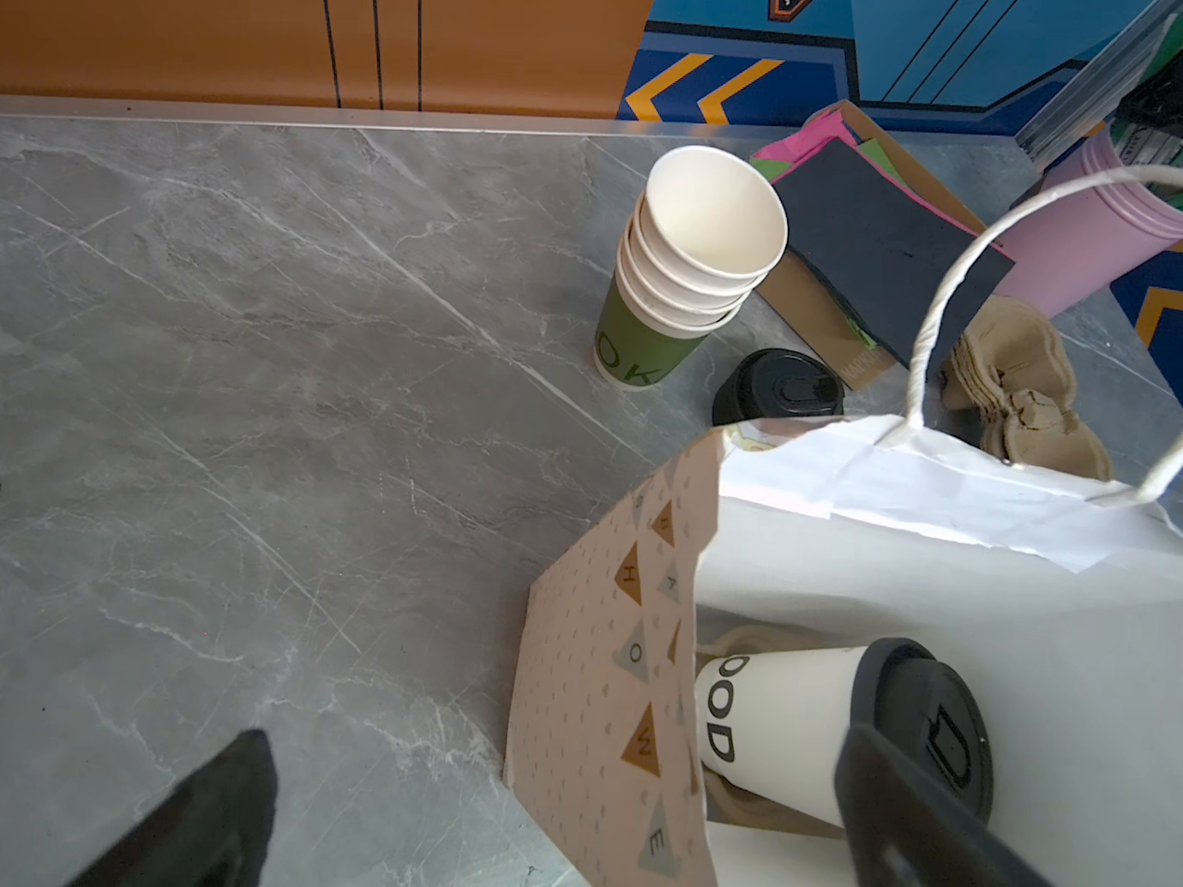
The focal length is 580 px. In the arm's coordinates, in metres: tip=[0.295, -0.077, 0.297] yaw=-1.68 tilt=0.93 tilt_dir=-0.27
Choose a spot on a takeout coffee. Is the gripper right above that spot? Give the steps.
Takeout coffee: at (783, 722)
Spot straight below the gripper: (453, 738)
Gap right in the picture ≈ 0.152 m
Gap up in the picture ≈ 0.006 m
Picture right, in the arm's axes = (cos(yaw), sin(yaw)) = (cos(-1.68), sin(-1.68)) = (-0.109, -0.994)
Picture up, in the arm's axes = (-sin(yaw), cos(yaw)) = (0.994, -0.109)
Move = gap right × picture right + gap up × picture up = 0.152 × (-0.109, -0.994) + 0.006 × (0.994, -0.109) = (-0.011, -0.152) m
New position = tip + move = (0.295, -0.077) + (-0.011, -0.152) = (0.284, -0.229) m
Length of the move = √((-0.011)² + (-0.152)²) = 0.152 m
Lined up (within 0.02 m)? 0.152 ≥ 0.02, so no
